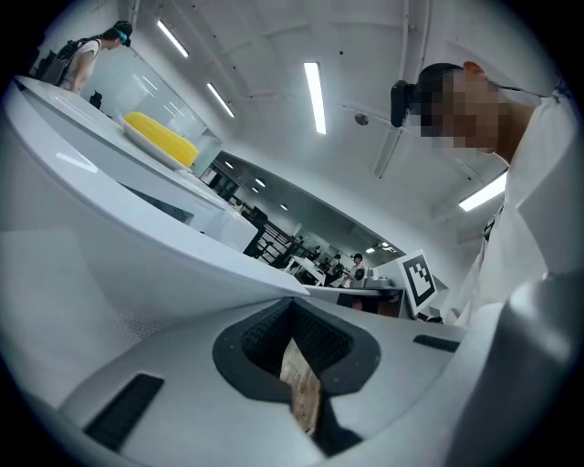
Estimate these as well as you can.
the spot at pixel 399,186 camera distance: 2.550 metres
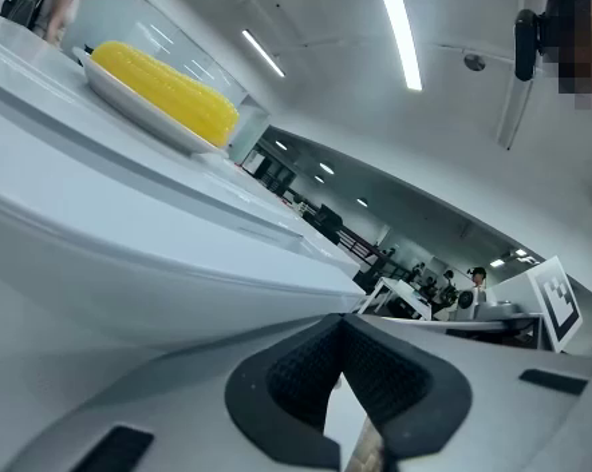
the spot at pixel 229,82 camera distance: 3.900 metres
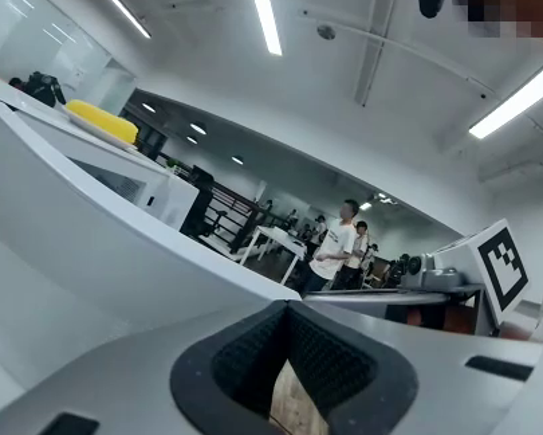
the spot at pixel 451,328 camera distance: 0.117 metres
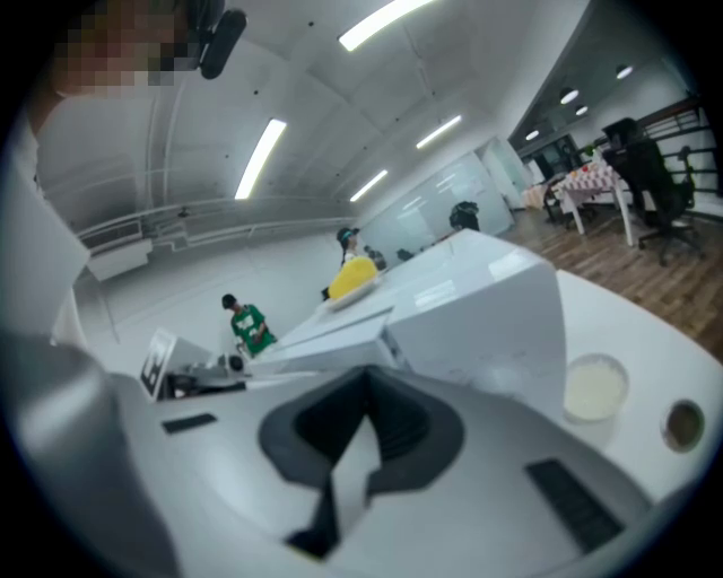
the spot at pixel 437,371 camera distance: 0.099 metres
